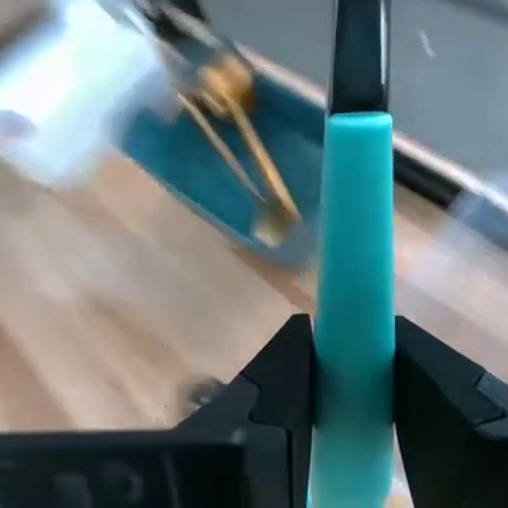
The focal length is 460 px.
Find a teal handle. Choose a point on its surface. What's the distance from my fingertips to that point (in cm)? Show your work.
Where the fingertips would meet: pixel (355, 331), depth ≈ 10.9 cm
Teal handle: pixel (353, 322), depth ≈ 8.1 cm
Ahead = object depth − fingertip depth = 8.1 − 10.9 = -2.8 cm
Right of the fingertips ≈ -0.3 cm
Down from the fingertips ≈ -0.6 cm
Distance = √(ahead² + right² + down²) = √((-2.8)² + (-0.3)² + (-0.6)²) = 2.9 cm
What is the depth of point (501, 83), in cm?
151.8
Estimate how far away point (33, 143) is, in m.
0.41
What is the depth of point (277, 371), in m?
0.07
